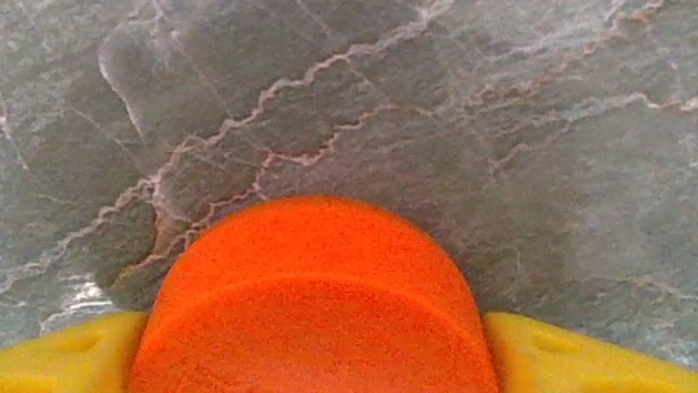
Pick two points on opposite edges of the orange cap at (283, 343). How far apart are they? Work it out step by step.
Physical size ≈ 4.3 cm
Opposite edges: (141, 343), (485, 343)
Apparent size = 485 - 141 = 344 px
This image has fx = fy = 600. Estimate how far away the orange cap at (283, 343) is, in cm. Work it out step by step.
Distance = focal length * physical size / apparent size = 600 * 4.3 / 344 = 7.5 cm
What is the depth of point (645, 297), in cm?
9.3
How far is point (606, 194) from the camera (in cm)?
8.6
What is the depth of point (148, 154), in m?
0.086
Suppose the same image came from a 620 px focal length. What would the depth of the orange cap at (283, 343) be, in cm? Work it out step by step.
Distance = focal length * physical size / apparent size = 620 * 4.3 / 344 = 7.8 cm
